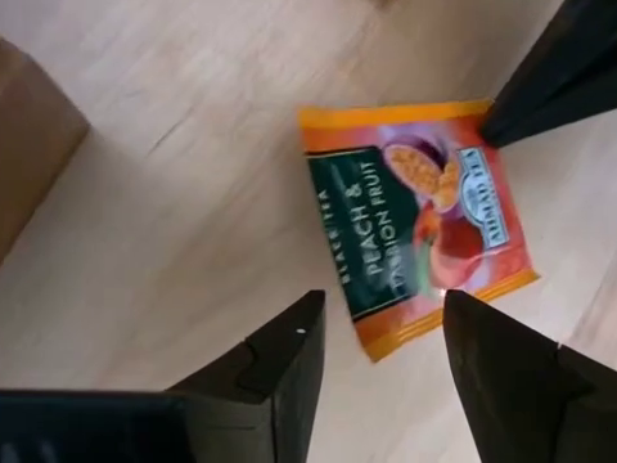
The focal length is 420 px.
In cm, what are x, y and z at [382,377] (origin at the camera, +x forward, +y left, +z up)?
(13.1, -2.4, -4.6)

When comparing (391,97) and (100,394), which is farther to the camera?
(391,97)

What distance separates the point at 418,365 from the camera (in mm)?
135

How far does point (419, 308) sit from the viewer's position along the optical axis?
0.133 m

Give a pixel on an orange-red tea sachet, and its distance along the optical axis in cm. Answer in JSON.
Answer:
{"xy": [414, 220], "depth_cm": 13.0}

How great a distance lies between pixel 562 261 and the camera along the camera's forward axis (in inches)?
6.14

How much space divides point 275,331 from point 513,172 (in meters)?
0.111

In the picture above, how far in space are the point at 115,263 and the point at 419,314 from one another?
9.0cm

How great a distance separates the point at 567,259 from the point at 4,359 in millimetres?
181

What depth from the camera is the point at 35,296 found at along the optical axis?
0.097 meters

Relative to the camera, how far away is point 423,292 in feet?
0.435

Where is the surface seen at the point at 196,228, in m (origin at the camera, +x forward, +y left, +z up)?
(0.109, 0.029, 0.001)

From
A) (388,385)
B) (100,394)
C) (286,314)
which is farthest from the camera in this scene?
(388,385)

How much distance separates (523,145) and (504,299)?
5.6 cm

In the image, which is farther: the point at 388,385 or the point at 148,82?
the point at 388,385

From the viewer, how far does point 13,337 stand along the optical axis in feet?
0.315

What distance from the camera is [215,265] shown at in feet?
0.364

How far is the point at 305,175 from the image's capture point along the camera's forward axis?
11.8 cm
